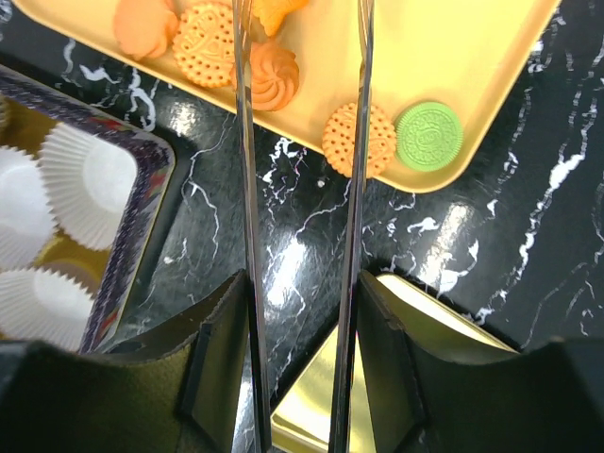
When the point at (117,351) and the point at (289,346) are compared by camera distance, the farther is the point at (289,346).
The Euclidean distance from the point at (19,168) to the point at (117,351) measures 23 centimetres.
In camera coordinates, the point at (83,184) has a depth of 24 centimetres.
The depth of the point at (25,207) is 24 centimetres.
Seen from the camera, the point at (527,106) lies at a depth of 24 centimetres.
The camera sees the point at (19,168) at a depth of 24 centimetres.
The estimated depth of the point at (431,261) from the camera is 27 centimetres.
